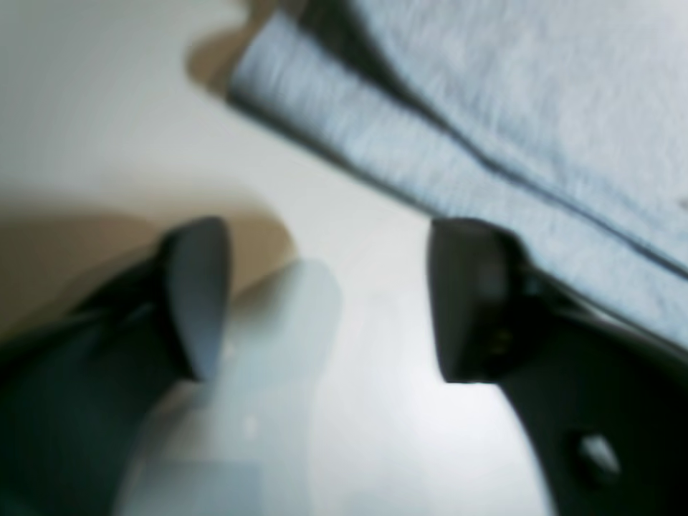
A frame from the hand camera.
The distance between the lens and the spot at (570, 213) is 19.9 centimeters.
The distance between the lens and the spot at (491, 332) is 8.1 centimeters.
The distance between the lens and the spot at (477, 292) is 8.0 centimeters.
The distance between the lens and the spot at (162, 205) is 13.0 centimeters.
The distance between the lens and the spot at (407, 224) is 16.3 centimeters.
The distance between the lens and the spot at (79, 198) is 12.2 centimeters.
